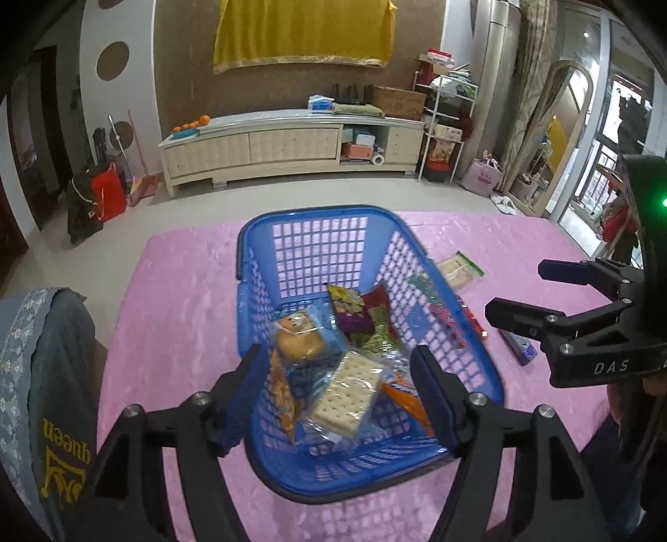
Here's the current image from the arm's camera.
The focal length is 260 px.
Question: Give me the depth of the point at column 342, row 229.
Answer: About 284 millimetres.

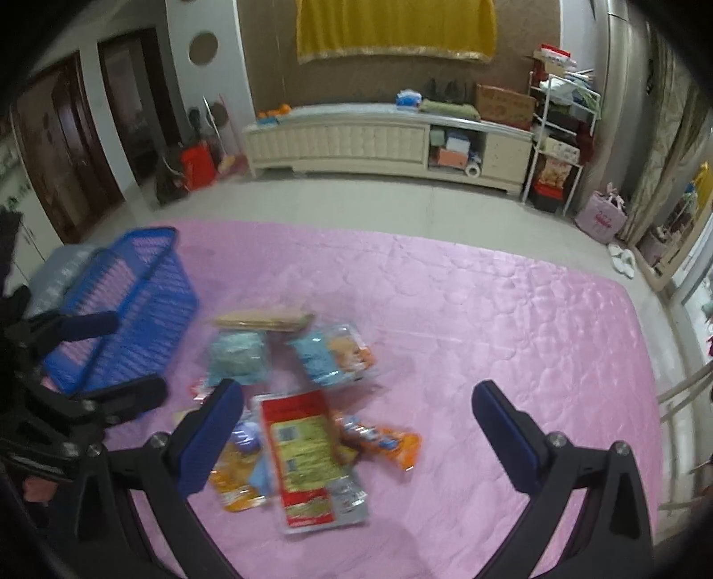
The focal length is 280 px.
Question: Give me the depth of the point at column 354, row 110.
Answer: About 1193 millimetres.

